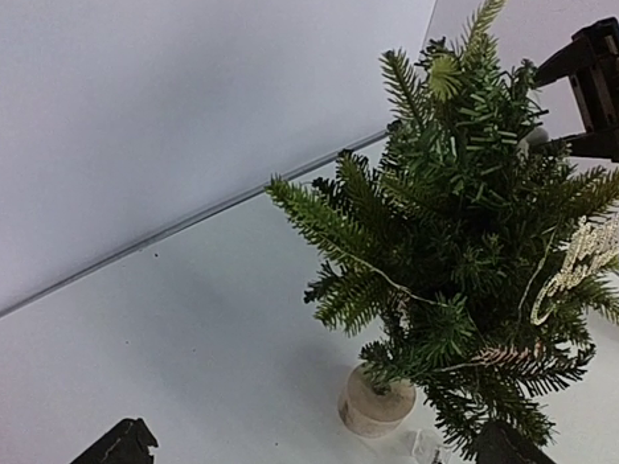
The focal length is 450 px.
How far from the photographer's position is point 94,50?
404mm

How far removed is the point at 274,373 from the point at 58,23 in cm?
43.5

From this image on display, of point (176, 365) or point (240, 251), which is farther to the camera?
point (240, 251)

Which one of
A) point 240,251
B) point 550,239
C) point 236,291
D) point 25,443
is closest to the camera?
point 550,239

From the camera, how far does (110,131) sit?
18.83 inches

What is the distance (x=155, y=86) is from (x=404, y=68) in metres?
0.365

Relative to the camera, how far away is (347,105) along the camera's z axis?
805 mm

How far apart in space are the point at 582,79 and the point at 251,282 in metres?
0.452

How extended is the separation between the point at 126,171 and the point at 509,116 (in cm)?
45.9

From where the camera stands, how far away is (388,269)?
0.232m

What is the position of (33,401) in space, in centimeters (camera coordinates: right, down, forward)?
(-30.0, 18.6, 40.4)

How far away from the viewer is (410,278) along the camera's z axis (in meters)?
0.236

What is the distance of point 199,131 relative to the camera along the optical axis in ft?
1.918

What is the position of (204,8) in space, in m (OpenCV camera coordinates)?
(-0.124, -0.259, 0.470)

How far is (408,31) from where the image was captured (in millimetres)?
805

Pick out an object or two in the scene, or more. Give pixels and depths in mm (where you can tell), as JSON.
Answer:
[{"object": "small clear tag", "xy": [431, 456]}, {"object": "tree", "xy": [475, 225], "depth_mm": 235}]

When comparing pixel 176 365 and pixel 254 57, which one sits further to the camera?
pixel 254 57

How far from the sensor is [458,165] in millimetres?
227
